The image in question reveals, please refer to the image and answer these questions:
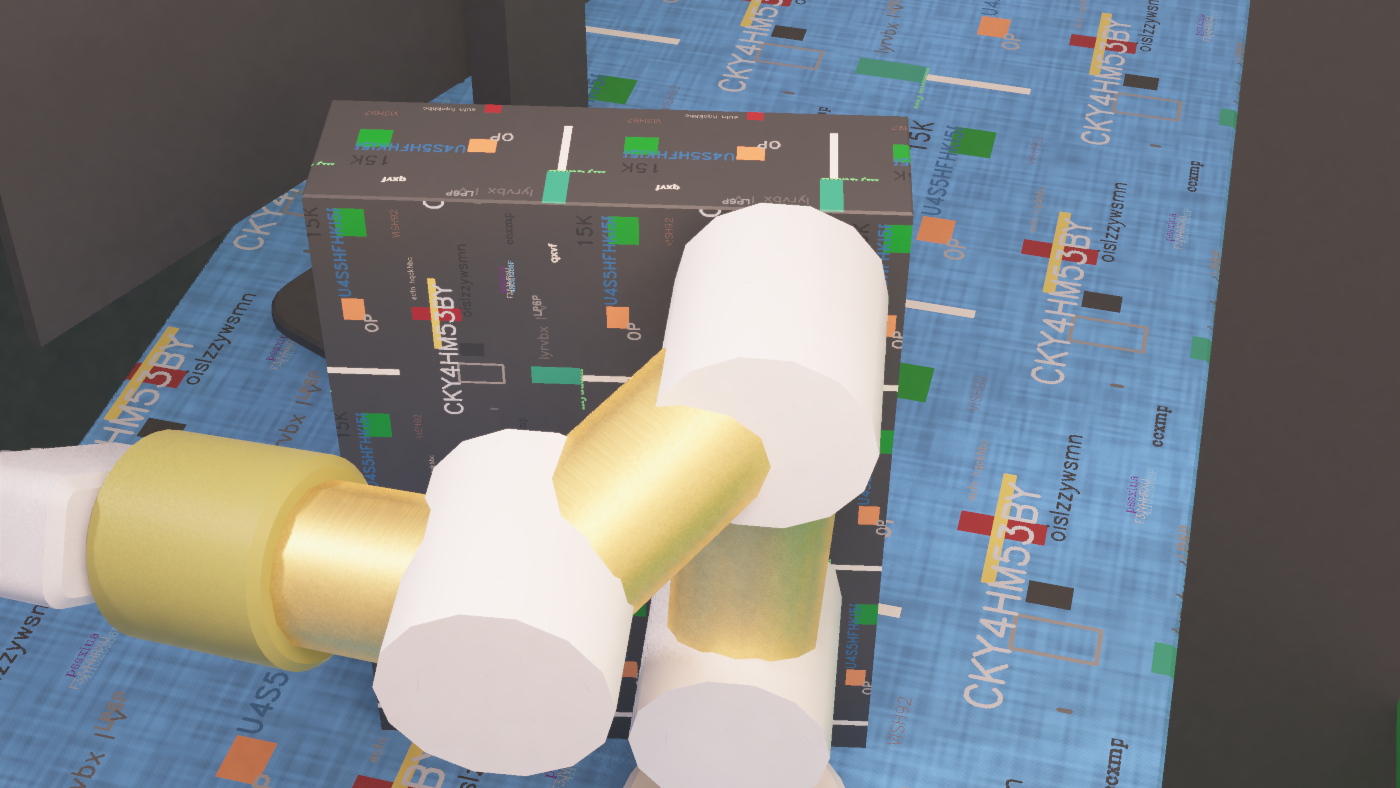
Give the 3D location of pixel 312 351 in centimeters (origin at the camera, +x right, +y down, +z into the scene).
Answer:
(-19.6, -2.2, 105.6)

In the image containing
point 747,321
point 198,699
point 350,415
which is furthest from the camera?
point 198,699

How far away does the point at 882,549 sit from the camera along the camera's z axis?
31.11 inches

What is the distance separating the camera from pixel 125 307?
4.888 ft

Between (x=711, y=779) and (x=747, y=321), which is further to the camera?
(x=711, y=779)

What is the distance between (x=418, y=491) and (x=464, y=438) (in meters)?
0.034

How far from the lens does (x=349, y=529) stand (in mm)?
618

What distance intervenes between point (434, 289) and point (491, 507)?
0.455 feet

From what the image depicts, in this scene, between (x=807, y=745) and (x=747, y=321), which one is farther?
(x=807, y=745)

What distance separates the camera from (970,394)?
1037 mm

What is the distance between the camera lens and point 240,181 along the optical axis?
895 mm

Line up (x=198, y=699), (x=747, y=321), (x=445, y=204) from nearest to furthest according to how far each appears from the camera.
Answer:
1. (x=747, y=321)
2. (x=445, y=204)
3. (x=198, y=699)

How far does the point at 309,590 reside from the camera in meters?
0.619

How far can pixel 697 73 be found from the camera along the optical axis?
1.254m

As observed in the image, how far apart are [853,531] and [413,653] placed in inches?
9.70

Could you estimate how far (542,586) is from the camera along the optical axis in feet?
1.902

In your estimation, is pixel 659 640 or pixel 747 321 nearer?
pixel 747 321

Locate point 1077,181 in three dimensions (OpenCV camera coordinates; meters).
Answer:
(0.212, -0.120, 1.172)

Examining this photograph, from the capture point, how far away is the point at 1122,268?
1113mm

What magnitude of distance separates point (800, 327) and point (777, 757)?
0.180 meters

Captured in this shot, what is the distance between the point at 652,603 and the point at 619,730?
0.125 meters

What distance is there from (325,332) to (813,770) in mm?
229

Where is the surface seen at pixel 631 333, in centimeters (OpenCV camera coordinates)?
(-2.4, -2.1, 72.5)
